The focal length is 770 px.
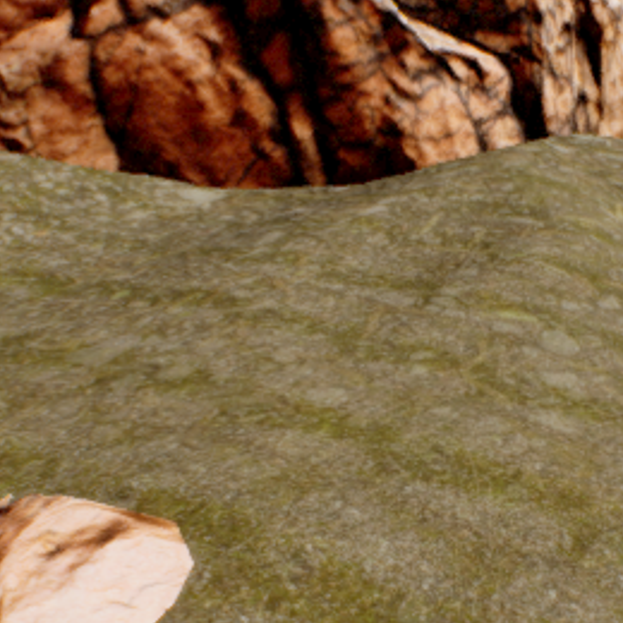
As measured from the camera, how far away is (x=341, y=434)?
37.8 feet

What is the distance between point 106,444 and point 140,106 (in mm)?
20255

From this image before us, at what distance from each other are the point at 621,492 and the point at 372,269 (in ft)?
34.6

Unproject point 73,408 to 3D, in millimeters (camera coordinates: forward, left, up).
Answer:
(13544, 3754, -1717)

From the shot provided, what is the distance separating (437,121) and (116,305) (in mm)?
15932

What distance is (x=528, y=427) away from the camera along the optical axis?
11.5m

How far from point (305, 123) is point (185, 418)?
63.2ft

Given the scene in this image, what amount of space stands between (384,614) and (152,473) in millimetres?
4421

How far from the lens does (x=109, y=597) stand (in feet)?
26.3

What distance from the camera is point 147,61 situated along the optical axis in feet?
98.0

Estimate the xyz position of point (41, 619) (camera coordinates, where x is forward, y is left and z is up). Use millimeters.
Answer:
(7641, 2518, -2999)

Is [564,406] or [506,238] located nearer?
[564,406]

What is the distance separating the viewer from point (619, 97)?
34317 mm

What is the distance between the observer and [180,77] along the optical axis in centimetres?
2987

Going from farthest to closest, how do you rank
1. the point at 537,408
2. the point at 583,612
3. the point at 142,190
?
the point at 142,190, the point at 537,408, the point at 583,612

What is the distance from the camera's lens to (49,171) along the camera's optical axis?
29.4m

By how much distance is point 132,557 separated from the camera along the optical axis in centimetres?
864

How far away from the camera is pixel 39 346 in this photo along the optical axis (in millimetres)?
16703

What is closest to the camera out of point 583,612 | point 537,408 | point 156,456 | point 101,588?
point 583,612

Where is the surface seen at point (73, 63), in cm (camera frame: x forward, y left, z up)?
(3016, 762, 805)

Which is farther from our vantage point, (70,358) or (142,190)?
(142,190)

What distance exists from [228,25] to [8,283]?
13.2m
